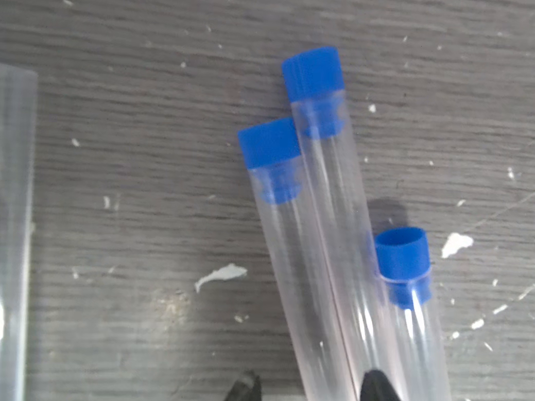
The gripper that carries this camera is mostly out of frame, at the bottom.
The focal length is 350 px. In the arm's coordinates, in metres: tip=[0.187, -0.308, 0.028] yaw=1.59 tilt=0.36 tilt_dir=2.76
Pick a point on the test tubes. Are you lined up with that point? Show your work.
Test tubes: pixel (310, 327)
Spot straight below the gripper: (292, 358)
Offset right in the picture ≈ 0.005 m
Offset up in the picture ≈ 0.011 m
Picture right, in the arm's axes = (cos(yaw), sin(yaw)) = (cos(1.59), sin(1.59)) = (-0.019, 1.000)
Picture up, in the arm's axes = (-sin(yaw), cos(yaw)) = (-1.000, -0.019)
Move = offset right × picture right + offset up × picture up = 0.005 × (-0.019, 1.000) + 0.011 × (-1.000, -0.019) = (-0.011, 0.005) m
Target = tip + move = (0.187, -0.308) + (-0.011, 0.005) = (0.176, -0.303) m
Distance to move = √((-0.011)² + 0.005²) = 0.012 m
Lined up (within 0.02 m)? 0.012 < 0.02, so yes
